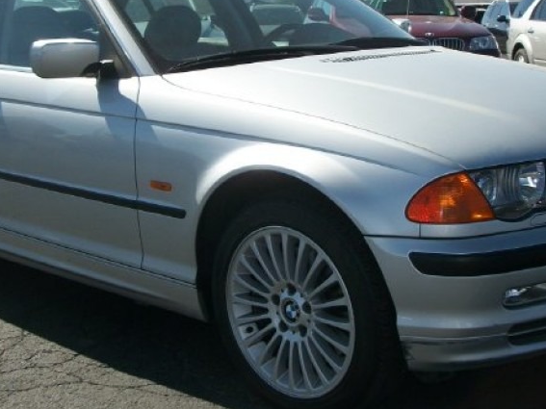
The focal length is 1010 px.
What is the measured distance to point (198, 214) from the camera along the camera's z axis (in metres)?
3.59

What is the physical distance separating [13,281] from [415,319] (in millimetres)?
2871

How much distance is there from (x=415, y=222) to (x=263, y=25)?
163 cm

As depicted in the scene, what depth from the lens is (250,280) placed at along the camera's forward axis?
3557 millimetres

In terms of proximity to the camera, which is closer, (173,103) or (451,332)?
(451,332)

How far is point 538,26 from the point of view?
13.9 m

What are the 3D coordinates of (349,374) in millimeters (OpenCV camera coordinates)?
(243, 543, 3260)

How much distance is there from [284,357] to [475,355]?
2.36 feet

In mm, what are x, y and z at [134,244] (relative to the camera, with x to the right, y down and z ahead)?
(-534, 155, 3890)

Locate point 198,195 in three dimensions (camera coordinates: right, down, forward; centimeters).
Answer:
(-26, -3, 357)

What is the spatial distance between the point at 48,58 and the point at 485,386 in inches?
80.1

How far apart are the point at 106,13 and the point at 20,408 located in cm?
159

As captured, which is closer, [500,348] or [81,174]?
[500,348]

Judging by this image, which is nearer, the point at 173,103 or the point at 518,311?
the point at 518,311

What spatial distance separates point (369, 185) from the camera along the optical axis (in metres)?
3.09

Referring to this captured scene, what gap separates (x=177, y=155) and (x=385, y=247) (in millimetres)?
940

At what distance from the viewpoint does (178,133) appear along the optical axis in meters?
3.64

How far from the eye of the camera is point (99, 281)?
4.12 metres

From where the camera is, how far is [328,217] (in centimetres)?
322

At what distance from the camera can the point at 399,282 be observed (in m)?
3.07

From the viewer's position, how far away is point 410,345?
3114 mm
